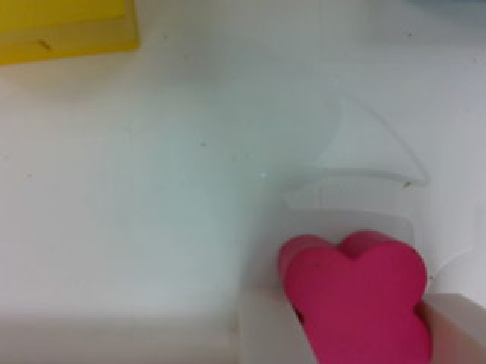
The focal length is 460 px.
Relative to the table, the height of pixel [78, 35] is 21mm.
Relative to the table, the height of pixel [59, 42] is 17mm.
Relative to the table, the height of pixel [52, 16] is 29mm.
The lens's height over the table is 154mm.
